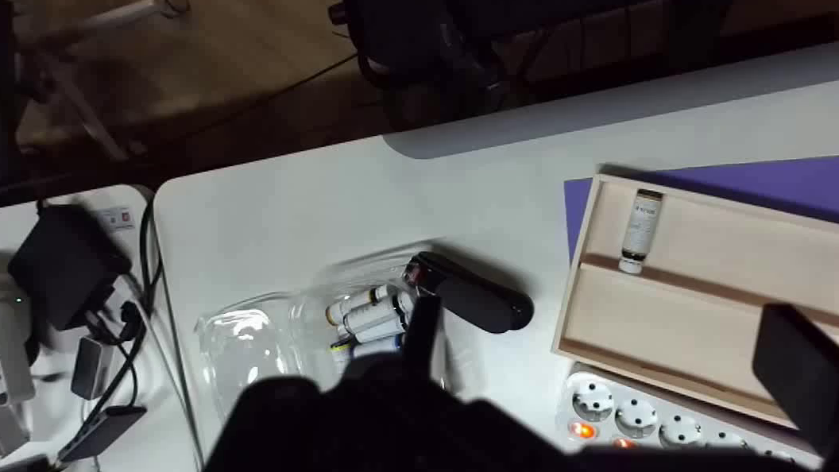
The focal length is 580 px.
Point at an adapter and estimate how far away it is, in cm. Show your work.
Location: (65, 267)
Opposite edges: (31, 231), (104, 301)
Apparent span = √((104 − 31)² + (301 − 231)²) = 101 px
Actual span ≈ 12.3 cm
Distance from the camera = focal length × actual span ÷ apparent span = 580 × 12.3 ÷ 101 = 70.6 cm
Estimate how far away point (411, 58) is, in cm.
88.9
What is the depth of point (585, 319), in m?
0.58
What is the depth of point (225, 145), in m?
1.59
